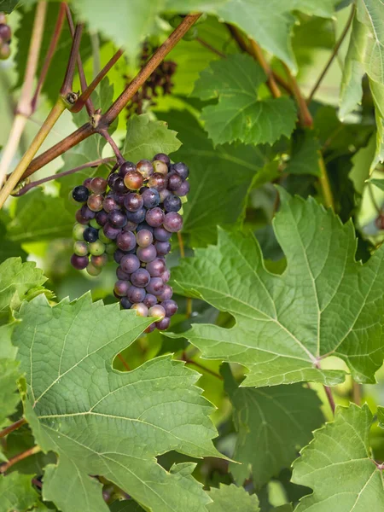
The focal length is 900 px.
Query: Of the bunch of grapes at pixel <132, 231> and the leaf stem at pixel <332, 55>, which is a longer way from the camera? Reply in plain English.
Result: The leaf stem is farther.
Query: Which one's further back, the spot at <252, 279> or the spot at <84, 197>? Reply in plain English.
Result: That would be the spot at <252, 279>.
Query: Quick one: depth of the spot at <304, 433>, in cm? Reply in plain English.
Result: It's roughly 80.7cm from the lens.
Query: the spot at <171, 193> further than 90cm from cam
Result: No
Query: How distant is the bunch of grapes at pixel <132, 231> from the leaf stem at pixel <332, 55>, in cm? Reply in plain English.
Result: Straight line: 31.4cm.
Query: Estimate how far the spot at <84, 197> lies from the spot at <252, 279> in the physical scene. Report lengths in cm. Reply in plain English.
Result: The distance is about 17.8cm.
